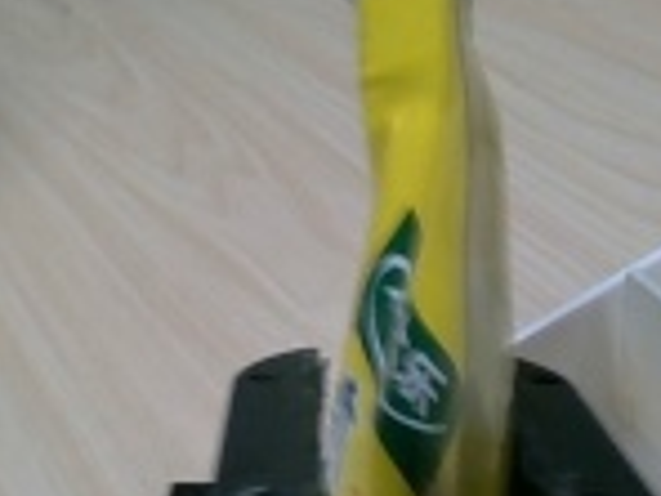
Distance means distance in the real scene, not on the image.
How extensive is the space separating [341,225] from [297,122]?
0.074 m

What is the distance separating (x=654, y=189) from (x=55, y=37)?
1.128 feet

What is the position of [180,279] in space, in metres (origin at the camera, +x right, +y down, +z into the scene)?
(-0.059, 0.013, 0.379)

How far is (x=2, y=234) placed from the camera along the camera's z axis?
42.9cm

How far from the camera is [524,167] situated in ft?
1.235

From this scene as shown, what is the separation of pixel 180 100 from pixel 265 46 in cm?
5.0

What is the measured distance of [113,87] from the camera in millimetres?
495

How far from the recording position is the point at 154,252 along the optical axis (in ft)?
1.295

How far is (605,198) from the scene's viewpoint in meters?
0.354

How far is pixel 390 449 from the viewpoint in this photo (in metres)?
0.072

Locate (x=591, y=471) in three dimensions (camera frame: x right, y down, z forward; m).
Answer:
(0.021, 0.018, 0.078)

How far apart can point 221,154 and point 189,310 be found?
0.092 metres

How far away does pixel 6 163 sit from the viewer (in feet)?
1.540

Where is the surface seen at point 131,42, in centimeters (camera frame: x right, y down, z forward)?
(-10.5, -10.7, 52.2)

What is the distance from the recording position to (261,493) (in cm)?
7.6

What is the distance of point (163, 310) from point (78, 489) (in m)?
0.080

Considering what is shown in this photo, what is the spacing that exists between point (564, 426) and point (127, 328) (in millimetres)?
298

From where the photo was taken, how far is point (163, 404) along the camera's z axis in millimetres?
334
